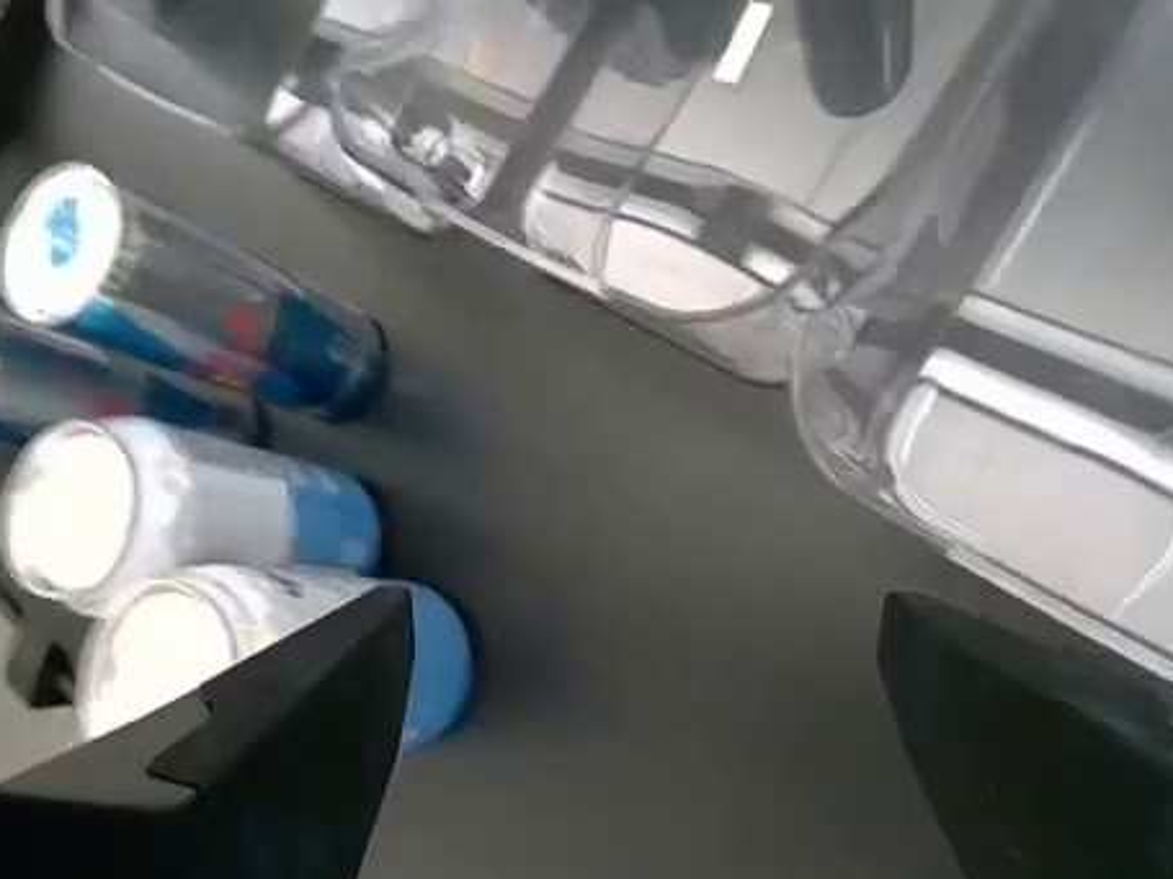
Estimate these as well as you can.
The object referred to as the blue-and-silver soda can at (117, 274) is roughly 143 millimetres long.
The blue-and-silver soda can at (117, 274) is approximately 47 millimetres in width.
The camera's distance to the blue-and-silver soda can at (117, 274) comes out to 256 millimetres.
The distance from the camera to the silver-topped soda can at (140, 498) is 254 millimetres.
